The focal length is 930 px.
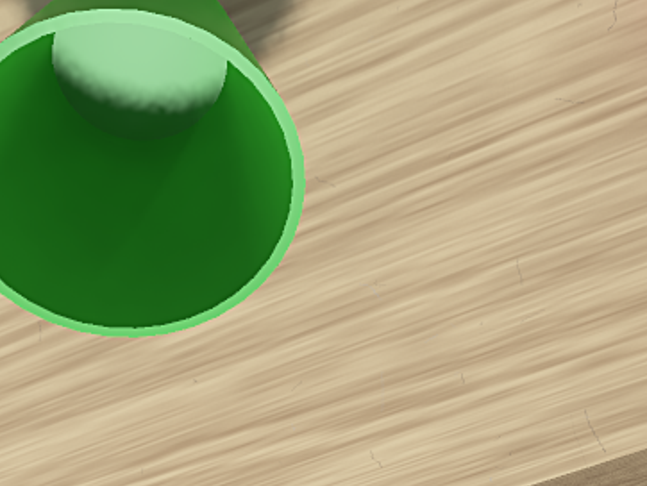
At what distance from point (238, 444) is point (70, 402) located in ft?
0.240

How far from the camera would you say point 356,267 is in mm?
350

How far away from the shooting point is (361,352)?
371 millimetres

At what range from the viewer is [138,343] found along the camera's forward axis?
357 millimetres

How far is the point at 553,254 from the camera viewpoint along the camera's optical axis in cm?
35.7

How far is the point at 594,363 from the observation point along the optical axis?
0.387 m

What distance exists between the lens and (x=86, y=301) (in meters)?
0.244

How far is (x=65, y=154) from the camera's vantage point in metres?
0.282

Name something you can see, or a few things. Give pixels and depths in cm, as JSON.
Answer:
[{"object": "cup", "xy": [122, 158], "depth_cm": 29.8}]

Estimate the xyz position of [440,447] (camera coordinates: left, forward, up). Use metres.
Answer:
(-0.050, 0.403, -0.088)

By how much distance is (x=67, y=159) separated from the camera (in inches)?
11.06

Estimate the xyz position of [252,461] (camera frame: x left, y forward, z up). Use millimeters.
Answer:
(30, 396, -94)
